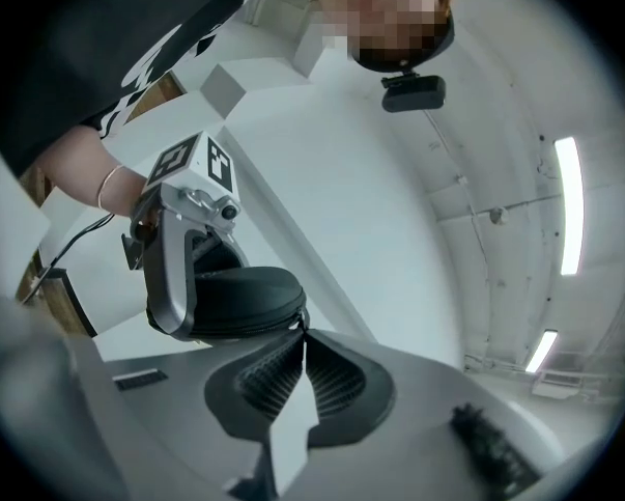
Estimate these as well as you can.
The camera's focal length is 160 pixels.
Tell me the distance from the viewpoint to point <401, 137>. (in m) 1.34
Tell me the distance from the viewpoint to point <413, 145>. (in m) 1.31
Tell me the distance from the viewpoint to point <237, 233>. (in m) 0.76
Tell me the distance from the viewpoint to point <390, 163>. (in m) 1.25
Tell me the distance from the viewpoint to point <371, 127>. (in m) 1.22
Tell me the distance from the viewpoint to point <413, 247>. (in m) 1.26
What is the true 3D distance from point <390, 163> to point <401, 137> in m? 0.49
